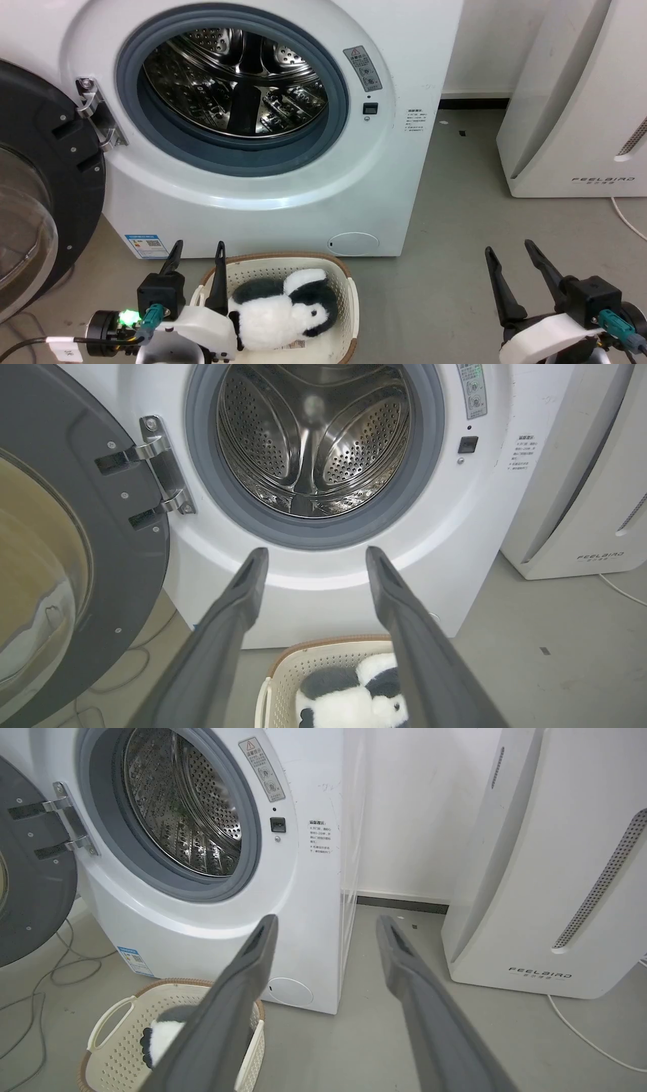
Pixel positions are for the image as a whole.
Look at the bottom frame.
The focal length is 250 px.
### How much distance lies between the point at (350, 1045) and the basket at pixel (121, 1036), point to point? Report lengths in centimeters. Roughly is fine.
48 centimeters or so.

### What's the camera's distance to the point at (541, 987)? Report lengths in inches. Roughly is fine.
About 25 inches.

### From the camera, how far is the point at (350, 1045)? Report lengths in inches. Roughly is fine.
Somewhere near 23 inches.

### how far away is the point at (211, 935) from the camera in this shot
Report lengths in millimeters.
I'd say 541 millimeters.

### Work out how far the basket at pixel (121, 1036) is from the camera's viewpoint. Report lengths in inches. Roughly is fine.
Roughly 19 inches.

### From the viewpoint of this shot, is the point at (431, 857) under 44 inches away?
yes

